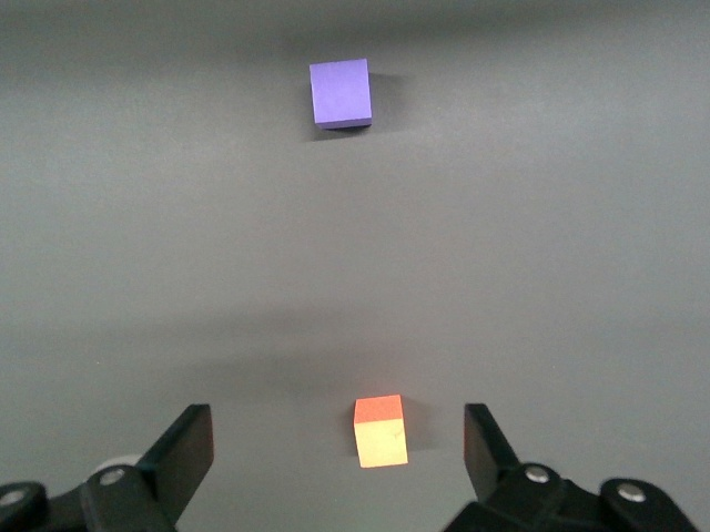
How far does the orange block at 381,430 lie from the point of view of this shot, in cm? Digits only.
53.2
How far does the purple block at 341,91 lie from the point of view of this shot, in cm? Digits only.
44.7
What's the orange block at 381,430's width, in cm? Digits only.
6.5
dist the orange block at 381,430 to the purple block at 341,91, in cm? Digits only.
39.9
